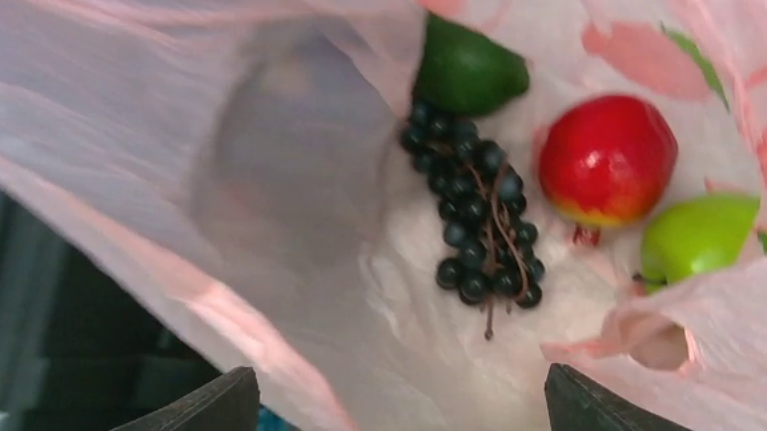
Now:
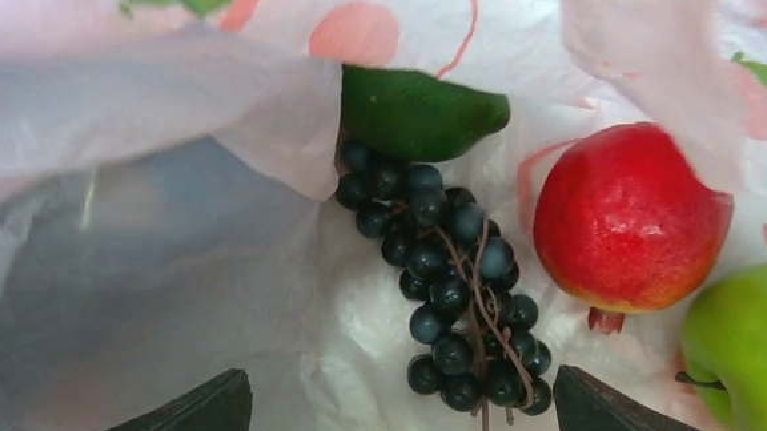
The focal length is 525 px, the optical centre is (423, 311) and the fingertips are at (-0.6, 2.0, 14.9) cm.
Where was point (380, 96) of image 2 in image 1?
[444, 60]
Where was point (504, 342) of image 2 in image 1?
[510, 242]
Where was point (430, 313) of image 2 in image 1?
[459, 223]
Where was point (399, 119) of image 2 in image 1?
[454, 79]
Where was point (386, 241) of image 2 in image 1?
[432, 176]
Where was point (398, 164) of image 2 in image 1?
[448, 116]
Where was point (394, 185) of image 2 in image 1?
[444, 131]
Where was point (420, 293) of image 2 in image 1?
[452, 214]
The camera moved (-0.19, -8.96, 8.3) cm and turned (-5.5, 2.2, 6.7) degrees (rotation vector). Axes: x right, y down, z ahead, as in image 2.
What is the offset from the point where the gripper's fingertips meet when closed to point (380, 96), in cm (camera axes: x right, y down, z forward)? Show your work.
In image 1: (444, 60)
Lens distortion: small
Corrected for the turn = (444, 60) rotated by (5.5, -2.2, -6.7) degrees = (390, -5)
Shift in y = -5 - 96 = -101 px
Pixels from centre = -5 - 311 = -316 px
Depth = (focal length · move down - pixels from centre · move ahead) / shift = (525 · (-8.96) - (-316) · 8.3) / (-101) = (-4704 - (-2622.8)) / (-101) = -2081.2 / (-101) = 20.6 cm
Right of the camera = (x - centre x) · depth / focal length = (380 - 423) · 20.6 / 525 = -1.7 cm
Down from the camera = (y - centre y) · depth / focal length = (96 - 311) · 20.6 / 525 = -8.4 cm
From the fingertips = (right, down, depth) - fingertips = (-1.7, -8.4, 20.6) - (-0.6, 2.0, 14.9) = (-1.1, -10.4, 5.7) cm
If I closed now, would that point be between the fingertips? no
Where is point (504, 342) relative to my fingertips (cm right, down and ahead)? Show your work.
In image 1: (510, 242)
Lens distortion: small
Corrected for the turn = (510, 242) rotated by (5.5, -2.2, -6.7) degrees = (479, 182)
Shift in y = 182 - 342 = -160 px
Pixels from centre = 182 - 311 = -129 px
Depth = (focal length · move down - pixels from centre · move ahead) / shift = (525 · (-8.96) - (-129) · 8.3) / (-160) = (-4704 - (-1070.7)) / (-160) = -3633.3 / (-160) = 22.7 cm
Right of the camera = (x - centre x) · depth / focal length = (504 - 423) · 22.7 / 525 = 3.5 cm
Down from the camera = (y - centre y) · depth / focal length = (342 - 311) · 22.7 / 525 = 1.3 cm
From the fingertips = (right, down, depth) - fingertips = (3.5, 1.3, 22.7) - (-0.6, 2.0, 14.9) = (4.1, -0.7, 7.8) cm
If I closed now, would that point be between the fingertips? no
